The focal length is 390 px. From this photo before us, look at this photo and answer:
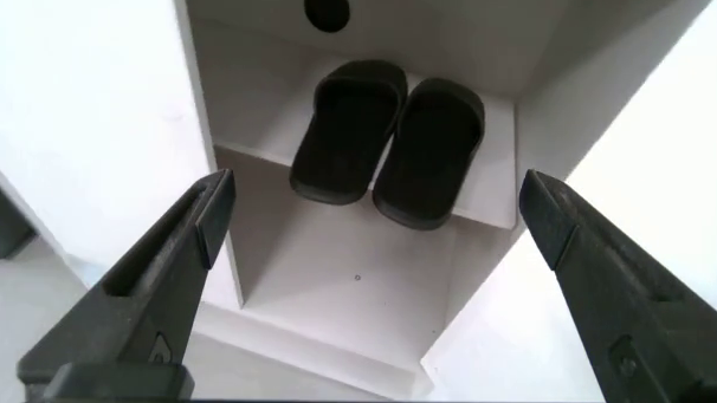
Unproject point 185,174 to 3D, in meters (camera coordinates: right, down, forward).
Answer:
(-0.133, -0.021, 0.295)

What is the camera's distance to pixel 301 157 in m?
0.369

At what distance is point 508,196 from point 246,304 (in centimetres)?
38.0

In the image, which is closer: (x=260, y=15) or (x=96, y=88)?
(x=96, y=88)

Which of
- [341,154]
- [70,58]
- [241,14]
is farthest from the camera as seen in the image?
[241,14]

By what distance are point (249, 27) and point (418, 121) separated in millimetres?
290

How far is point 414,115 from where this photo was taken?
1.326ft

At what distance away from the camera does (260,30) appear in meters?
0.522

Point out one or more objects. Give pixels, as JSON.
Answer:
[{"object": "black slippers", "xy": [354, 134]}]

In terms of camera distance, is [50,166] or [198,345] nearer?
[50,166]

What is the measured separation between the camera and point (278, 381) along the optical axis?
0.620m

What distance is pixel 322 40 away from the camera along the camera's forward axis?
504 millimetres

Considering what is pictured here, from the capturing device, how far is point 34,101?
0.280 meters

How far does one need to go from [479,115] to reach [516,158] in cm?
6.3

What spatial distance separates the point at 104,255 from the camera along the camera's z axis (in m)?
0.429

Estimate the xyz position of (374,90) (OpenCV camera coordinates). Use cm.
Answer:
(1.7, -11.7, 40.5)

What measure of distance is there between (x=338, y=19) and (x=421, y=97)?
0.529 feet

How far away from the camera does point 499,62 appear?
0.451 m
